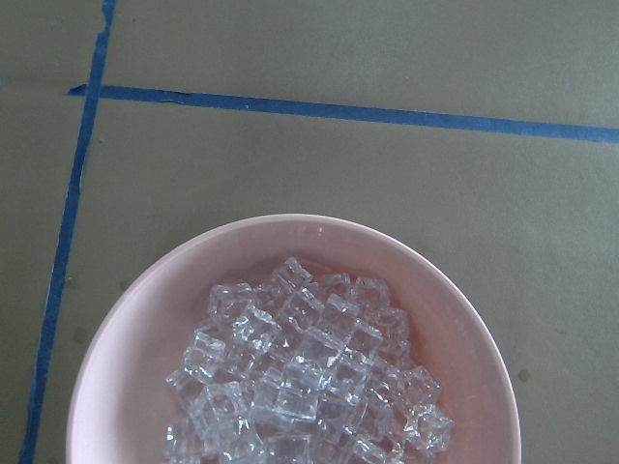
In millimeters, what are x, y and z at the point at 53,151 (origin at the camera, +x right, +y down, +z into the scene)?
(-186, -57, 323)

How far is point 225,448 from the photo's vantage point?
0.812 ft

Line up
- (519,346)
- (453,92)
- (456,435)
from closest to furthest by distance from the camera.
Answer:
(456,435), (519,346), (453,92)

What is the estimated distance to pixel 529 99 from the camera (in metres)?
0.322

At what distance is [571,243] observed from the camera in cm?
30.7

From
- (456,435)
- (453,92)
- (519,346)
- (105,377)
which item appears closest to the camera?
(105,377)

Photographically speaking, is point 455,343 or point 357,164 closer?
point 455,343

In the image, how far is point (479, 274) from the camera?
1.003ft

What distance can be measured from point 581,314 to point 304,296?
7.54 inches

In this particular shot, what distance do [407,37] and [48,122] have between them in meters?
0.270

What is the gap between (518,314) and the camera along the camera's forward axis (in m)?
0.302

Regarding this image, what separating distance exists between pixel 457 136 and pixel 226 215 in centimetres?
17.3

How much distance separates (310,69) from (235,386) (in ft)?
0.734

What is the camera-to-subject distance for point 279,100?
325mm

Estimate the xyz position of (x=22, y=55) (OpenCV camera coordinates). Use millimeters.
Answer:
(-216, -131, 334)

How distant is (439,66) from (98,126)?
0.828 ft

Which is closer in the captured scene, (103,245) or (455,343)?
(455,343)

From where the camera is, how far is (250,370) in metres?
0.255

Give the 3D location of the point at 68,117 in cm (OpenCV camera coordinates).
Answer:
(-17.7, -8.3, 32.6)

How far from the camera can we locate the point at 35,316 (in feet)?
1.008

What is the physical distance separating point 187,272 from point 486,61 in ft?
0.850

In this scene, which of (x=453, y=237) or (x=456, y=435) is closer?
(x=456, y=435)

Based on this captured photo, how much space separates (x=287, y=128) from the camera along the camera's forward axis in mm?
322
